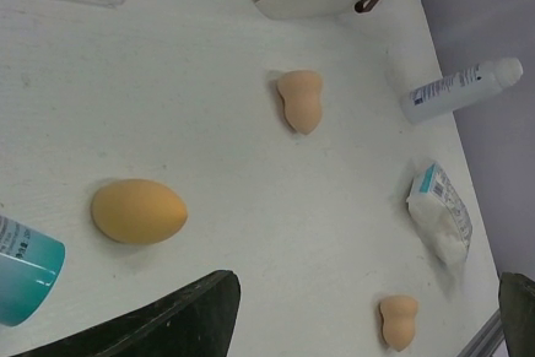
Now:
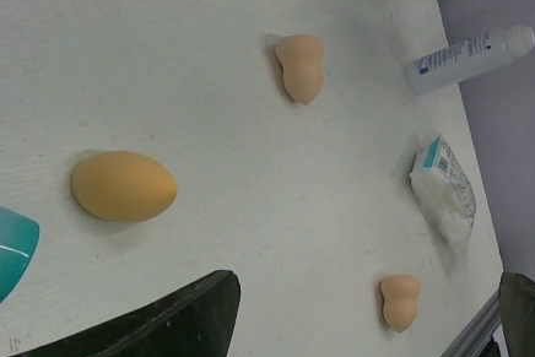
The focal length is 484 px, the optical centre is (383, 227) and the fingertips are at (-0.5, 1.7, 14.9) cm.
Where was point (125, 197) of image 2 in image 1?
[140, 221]
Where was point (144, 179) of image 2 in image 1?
[157, 204]
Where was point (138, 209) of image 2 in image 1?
[151, 232]
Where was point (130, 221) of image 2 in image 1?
[144, 243]
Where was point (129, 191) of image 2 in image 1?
[143, 216]
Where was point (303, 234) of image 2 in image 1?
[305, 256]
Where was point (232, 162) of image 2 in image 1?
[237, 188]
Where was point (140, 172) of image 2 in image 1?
[154, 198]
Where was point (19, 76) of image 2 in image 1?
[47, 113]
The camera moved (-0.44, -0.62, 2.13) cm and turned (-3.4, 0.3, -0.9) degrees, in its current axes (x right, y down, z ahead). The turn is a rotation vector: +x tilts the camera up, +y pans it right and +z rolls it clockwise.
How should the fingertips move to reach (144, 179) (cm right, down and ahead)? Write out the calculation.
Match in image 1: (157, 204)
Lens distortion: small, but the parallax is too slight for a reliable depth
Depth by eye ≈ 25.3 cm
Right of the camera = (x - centre x) · depth / focal length = (144 - 383) · 25.3 / 484 = -12.5 cm
Down from the camera = (y - centre y) · depth / focal length = (179 - 227) · 25.3 / 484 = -2.5 cm
Offset = (right, down, depth) - fingertips = (-12.5, -2.5, 25.3) - (-0.5, 1.7, 14.9) = (-12.0, -4.2, 10.4) cm
Is that point where the fingertips would close? no
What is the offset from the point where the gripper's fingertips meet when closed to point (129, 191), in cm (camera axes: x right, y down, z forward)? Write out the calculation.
Match in image 1: (143, 216)
Lens distortion: small, but the parallax is too slight for a reliable depth
Depth by eye ≈ 25.1 cm
Right of the camera = (x - centre x) · depth / focal length = (129 - 383) · 25.1 / 484 = -13.2 cm
Down from the camera = (y - centre y) · depth / focal length = (191 - 227) · 25.1 / 484 = -1.9 cm
Offset = (right, down, depth) - fingertips = (-13.2, -1.9, 25.1) - (-0.5, 1.7, 14.9) = (-12.7, -3.6, 10.2) cm
Is that point where the fingertips would close? no
